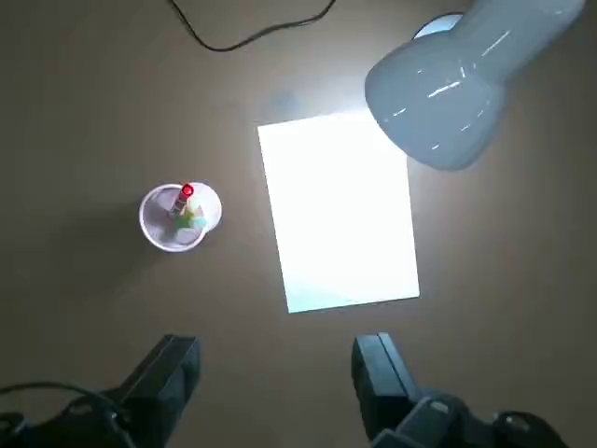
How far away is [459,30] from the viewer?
233 millimetres

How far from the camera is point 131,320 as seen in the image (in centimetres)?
60.1

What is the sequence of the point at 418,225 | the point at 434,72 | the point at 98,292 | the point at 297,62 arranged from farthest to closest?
the point at 98,292 → the point at 418,225 → the point at 297,62 → the point at 434,72

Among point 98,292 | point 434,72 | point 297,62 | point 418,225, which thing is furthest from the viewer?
point 98,292

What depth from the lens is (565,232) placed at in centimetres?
55.1

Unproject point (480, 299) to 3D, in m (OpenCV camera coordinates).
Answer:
(0.288, 0.114, 0.575)

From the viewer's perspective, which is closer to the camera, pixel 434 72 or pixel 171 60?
pixel 434 72

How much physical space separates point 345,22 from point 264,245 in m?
0.345

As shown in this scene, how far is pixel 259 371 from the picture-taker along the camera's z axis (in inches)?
24.04

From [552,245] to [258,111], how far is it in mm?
496

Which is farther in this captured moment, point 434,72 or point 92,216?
point 92,216

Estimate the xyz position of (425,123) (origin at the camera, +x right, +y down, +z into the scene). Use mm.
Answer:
(88, -74, 256)

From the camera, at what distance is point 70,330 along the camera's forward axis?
1.993 feet

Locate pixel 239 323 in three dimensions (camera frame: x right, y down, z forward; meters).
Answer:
(-0.103, 0.158, 0.596)

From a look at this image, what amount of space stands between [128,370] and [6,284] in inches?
9.66

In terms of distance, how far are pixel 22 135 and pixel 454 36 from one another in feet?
2.025

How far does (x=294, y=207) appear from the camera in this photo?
558 mm

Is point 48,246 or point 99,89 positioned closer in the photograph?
point 99,89

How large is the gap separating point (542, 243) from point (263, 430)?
558 mm

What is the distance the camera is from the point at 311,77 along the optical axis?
1.714 feet

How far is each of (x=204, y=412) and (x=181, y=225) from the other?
34.6cm

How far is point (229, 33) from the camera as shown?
0.515m

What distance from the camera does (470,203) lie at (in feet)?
1.797
